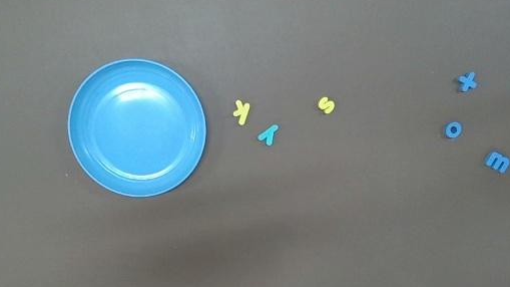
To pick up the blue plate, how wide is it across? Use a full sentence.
Measured across, the blue plate comes to 19.9cm.
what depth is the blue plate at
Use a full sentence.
In camera coordinates, the blue plate has a depth of 57.6cm.
